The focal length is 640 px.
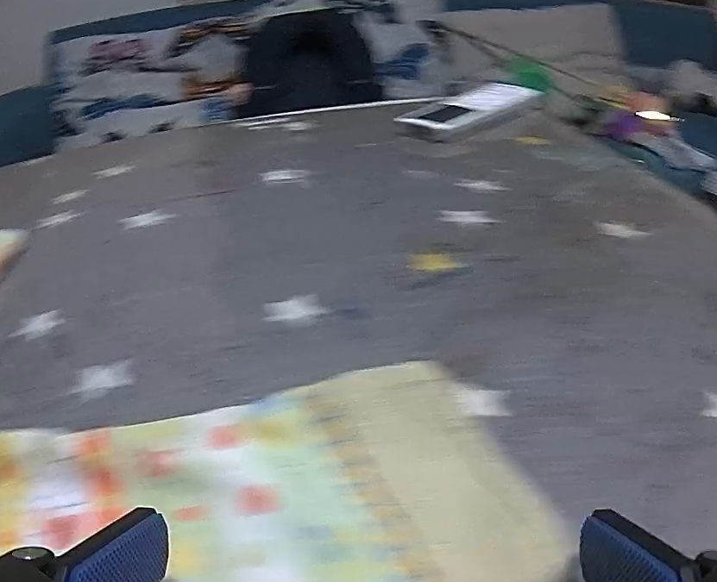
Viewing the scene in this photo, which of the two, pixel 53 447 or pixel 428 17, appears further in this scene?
pixel 428 17

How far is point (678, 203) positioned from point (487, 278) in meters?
0.18

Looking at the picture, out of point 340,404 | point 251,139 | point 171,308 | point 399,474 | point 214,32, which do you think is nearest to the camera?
point 399,474

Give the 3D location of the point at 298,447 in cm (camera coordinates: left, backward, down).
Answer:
(1.9, -19.8, 4.9)

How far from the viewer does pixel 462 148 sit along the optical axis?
1.576 feet

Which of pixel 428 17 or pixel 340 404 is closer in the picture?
pixel 340 404

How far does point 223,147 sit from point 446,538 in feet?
1.39

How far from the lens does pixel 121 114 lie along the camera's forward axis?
166.3 cm

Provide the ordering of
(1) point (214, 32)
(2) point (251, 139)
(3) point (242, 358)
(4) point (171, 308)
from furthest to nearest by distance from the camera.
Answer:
(1) point (214, 32) > (2) point (251, 139) > (4) point (171, 308) > (3) point (242, 358)

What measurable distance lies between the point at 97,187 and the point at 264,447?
34.0 cm

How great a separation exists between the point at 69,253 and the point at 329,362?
20.3 centimetres

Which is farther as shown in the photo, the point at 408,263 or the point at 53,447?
the point at 408,263

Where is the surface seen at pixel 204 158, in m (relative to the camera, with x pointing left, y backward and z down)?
(0.123, -0.497, -0.107)

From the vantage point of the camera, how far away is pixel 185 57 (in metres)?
1.69

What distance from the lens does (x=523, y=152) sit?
47.4 centimetres

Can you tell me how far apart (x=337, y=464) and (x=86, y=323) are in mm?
160

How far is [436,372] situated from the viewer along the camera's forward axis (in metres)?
0.22

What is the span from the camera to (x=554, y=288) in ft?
0.95

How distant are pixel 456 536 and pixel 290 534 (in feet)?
0.15

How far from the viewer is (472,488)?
0.580ft

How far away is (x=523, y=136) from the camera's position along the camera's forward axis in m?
0.51

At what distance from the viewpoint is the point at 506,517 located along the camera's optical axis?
0.540ft

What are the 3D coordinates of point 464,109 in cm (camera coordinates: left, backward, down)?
(-8.9, -53.1, -15.6)
